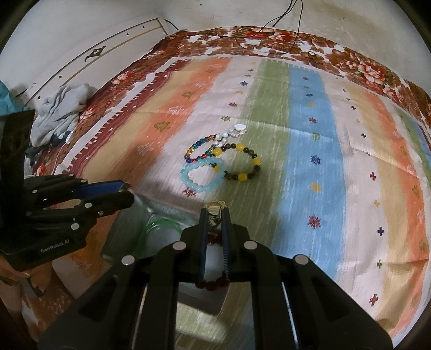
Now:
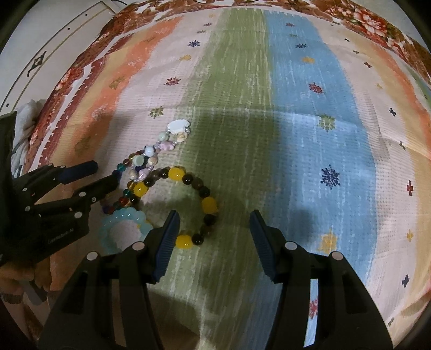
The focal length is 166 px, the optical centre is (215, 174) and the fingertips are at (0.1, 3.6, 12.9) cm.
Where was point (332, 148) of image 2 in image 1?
[317, 148]
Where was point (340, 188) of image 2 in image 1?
[321, 166]
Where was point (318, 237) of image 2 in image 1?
[310, 183]
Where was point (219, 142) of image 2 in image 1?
[261, 138]
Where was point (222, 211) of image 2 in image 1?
[263, 165]
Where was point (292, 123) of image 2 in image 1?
[297, 135]
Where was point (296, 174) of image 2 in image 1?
[298, 156]
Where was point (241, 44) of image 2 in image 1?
[273, 90]
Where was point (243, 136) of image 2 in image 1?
[273, 137]
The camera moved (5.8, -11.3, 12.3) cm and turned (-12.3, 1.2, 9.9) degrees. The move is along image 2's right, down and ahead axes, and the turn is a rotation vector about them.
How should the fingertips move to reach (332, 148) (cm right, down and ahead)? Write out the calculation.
Match in image 1: (317, 148)
Lens distortion: too large to triangulate
Depth ≈ 13.2 cm
Right of the camera ≈ 11.5 cm
Down from the camera ≈ -2.5 cm
Offset = (right, down, depth) - fingertips = (11.5, -2.5, 13.2) - (0.1, 3.6, 12.9) = (11.4, -6.1, 0.3) cm
Is that point where the fingertips would close? no
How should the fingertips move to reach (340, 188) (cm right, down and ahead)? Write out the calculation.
Match in image 1: (321, 166)
Lens distortion: too large to triangulate
Depth ≈ 11.9 cm
Right of the camera ≈ 11.3 cm
Down from the camera ≈ 1.3 cm
Offset = (right, down, depth) - fingertips = (11.3, 1.3, 11.9) - (0.1, 3.6, 12.9) = (11.2, -2.3, -1.0) cm
Is that point where the fingertips would close? no
